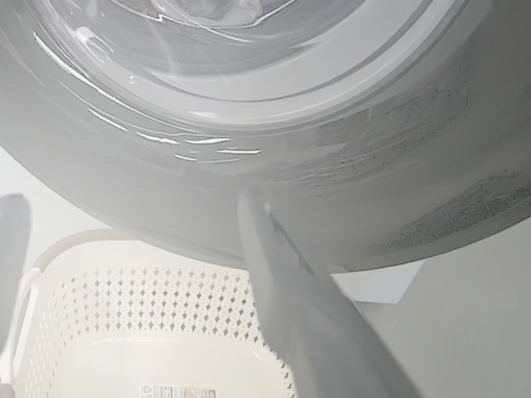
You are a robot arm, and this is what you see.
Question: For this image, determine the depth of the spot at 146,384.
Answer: 21.5 inches

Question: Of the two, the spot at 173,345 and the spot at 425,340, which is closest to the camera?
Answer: the spot at 173,345

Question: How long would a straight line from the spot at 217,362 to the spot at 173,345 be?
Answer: 1.9 inches

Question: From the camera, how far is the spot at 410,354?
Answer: 25.7 inches

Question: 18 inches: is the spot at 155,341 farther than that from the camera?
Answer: yes

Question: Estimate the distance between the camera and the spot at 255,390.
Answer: 22.5 inches

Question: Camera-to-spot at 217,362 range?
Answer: 23.0 inches

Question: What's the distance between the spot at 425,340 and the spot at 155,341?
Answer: 12.1 inches

